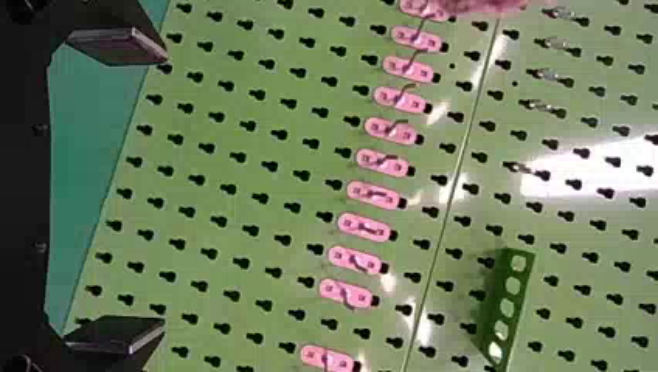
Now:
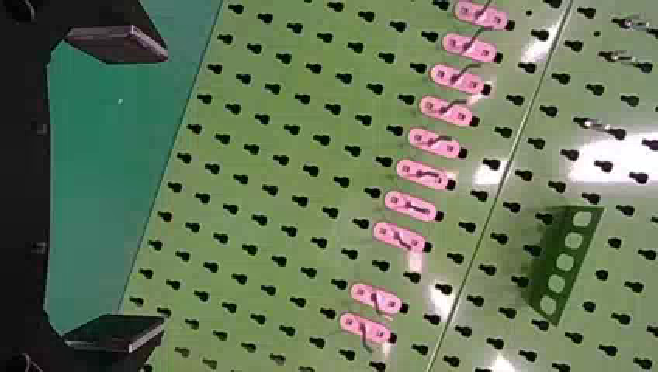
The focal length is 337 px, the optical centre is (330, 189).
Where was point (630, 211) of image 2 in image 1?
[563, 249]
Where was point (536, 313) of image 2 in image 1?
[486, 360]
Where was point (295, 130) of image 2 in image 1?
[232, 196]
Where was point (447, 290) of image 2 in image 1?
[400, 343]
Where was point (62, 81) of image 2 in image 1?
out of view
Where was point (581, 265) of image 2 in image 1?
[519, 315]
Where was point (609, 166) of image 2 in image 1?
[539, 206]
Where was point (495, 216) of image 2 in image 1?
[439, 265]
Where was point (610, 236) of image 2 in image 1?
[548, 274]
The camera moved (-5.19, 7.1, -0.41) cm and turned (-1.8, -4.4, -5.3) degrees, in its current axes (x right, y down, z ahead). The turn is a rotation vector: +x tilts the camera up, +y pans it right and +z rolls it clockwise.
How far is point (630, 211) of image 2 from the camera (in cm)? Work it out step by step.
In image 1: (563, 249)
Lens distortion: small
With the camera's turn undone = (563, 249) rotated by (1.8, 4.4, 5.3) degrees = (595, 265)
Shift in y = 265 - 211 = 54 px
Pixels from centre = 265 - 189 = 76 px
Depth = (focal length * move down - pixels from centre * move ahead) / shift = (337 * 7.1 - 76 * (-0.41)) / 54 = (2392.7 - (-31.16)) / 54 = 2423.86 / 54 = 44.9 cm
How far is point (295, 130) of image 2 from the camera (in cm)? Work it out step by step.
In image 1: (232, 196)
Lens distortion: small
With the camera's turn undone = (232, 196) rotated by (1.8, 4.4, 5.3) degrees = (260, 178)
Shift in y = 178 - 130 = 48 px
Pixels from centre = 178 - 189 = -11 px
Depth = (focal length * move down - pixels from centre * move ahead) / shift = (337 * 7.1 - (-11) * (-0.41)) / 48 = (2392.7 - 4.51) / 48 = 2388.19 / 48 = 49.8 cm
